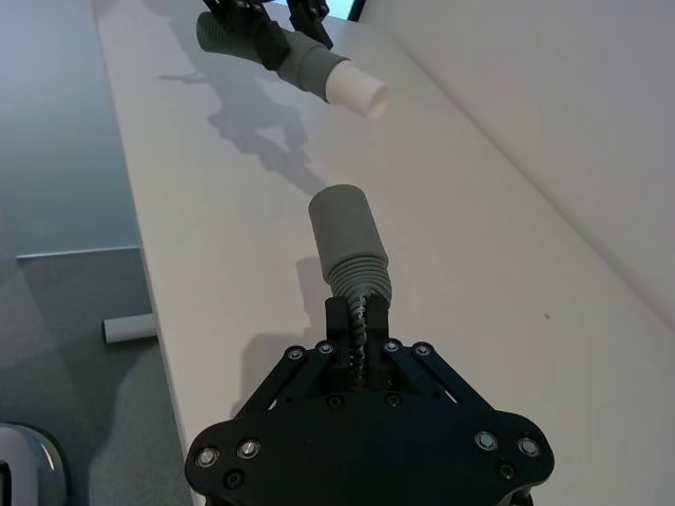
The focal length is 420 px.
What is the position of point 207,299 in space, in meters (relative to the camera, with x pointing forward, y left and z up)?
(0.302, 0.096, -0.035)

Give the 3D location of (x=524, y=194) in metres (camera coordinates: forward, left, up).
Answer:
(0.606, -0.272, 0.085)

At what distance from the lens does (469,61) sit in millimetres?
737

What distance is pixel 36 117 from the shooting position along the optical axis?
91.8 centimetres

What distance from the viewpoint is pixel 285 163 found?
1.458ft

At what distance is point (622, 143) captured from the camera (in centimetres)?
54.4

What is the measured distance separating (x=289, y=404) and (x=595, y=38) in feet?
2.14

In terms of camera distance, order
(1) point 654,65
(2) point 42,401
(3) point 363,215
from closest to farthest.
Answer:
(3) point 363,215, (1) point 654,65, (2) point 42,401

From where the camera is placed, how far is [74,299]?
3.861ft

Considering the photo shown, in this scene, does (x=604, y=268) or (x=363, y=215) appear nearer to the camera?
(x=363, y=215)

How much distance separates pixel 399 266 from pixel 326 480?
1.113 ft

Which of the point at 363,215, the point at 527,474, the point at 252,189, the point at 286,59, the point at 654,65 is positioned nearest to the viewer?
the point at 527,474

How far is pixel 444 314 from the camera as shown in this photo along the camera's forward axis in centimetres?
40.3

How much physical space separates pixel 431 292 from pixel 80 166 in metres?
1.02

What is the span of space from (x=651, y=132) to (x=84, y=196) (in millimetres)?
1263

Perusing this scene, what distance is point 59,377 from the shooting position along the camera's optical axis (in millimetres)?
1030

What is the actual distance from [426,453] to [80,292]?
1.34 m

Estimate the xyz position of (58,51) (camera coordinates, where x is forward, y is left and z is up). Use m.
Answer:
(0.827, 0.566, 0.406)

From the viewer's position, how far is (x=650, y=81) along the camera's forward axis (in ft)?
1.66

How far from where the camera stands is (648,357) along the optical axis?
46.1cm

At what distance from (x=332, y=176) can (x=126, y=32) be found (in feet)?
1.06

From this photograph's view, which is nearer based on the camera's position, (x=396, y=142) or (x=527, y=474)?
(x=527, y=474)

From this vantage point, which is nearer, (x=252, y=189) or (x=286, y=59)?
(x=286, y=59)
